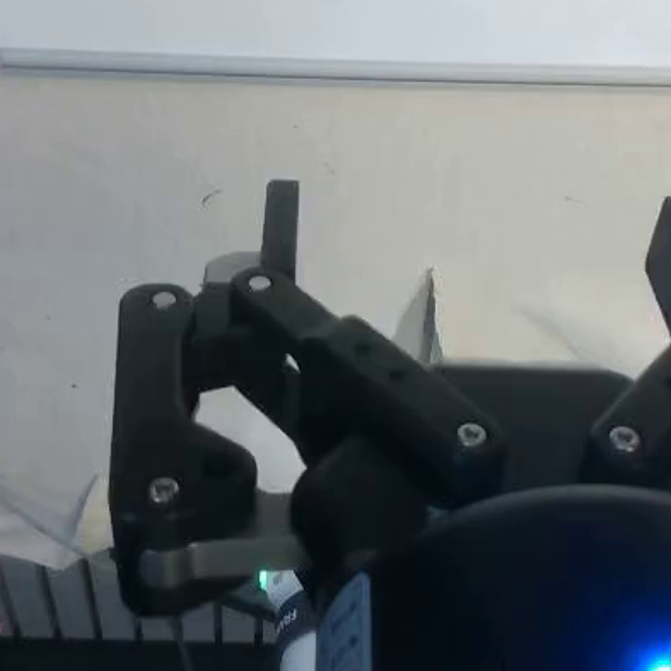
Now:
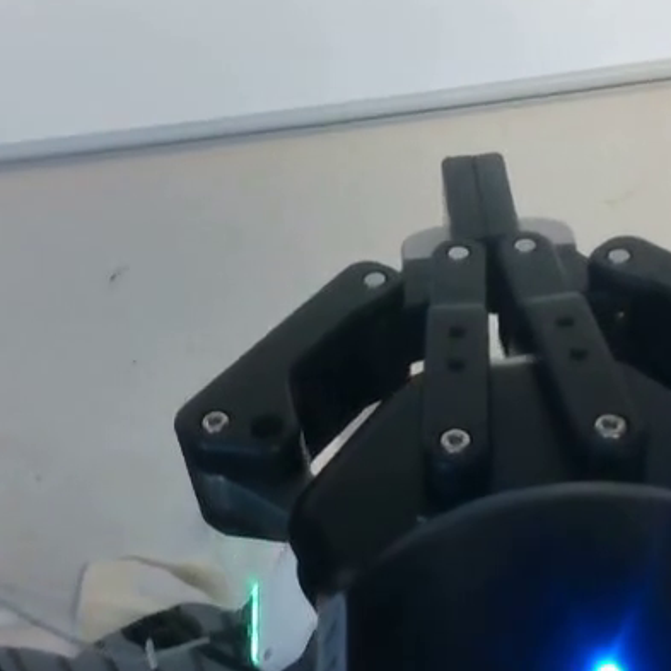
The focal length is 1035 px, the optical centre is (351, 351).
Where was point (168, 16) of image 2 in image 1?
out of view
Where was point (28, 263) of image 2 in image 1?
[130, 171]
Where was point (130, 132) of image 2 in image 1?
[268, 58]
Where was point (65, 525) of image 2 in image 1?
[88, 436]
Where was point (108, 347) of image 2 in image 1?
[183, 265]
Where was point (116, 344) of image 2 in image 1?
[192, 263]
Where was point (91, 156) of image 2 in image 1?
[224, 75]
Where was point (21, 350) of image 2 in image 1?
[97, 257]
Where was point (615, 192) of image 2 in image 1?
out of view
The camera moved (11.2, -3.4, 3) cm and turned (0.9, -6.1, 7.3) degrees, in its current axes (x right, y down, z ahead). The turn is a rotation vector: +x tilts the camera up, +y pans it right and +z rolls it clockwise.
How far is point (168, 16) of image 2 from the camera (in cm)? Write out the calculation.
Same point in image 1: out of view, so can't triangulate
Estimated depth ≈ 50.1 cm
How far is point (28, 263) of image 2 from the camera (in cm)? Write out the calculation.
Same point in image 1: (130, 171)
Lens distortion: small
With the camera's turn undone = (130, 171) rotated by (-0.9, 6.1, -7.3) degrees = (224, 213)
Disparity in x = 224 - 28 = 196 px
Pixels from centre = 224 - 351 = -127 px
Depth = (focal length * move right - pixels from centre * move ahead) / disparity = (1035 * 11.2 - (-127) * 3) / 196 = (11592 - (-381)) / 196 = 11973 / 196 = 61.1 cm
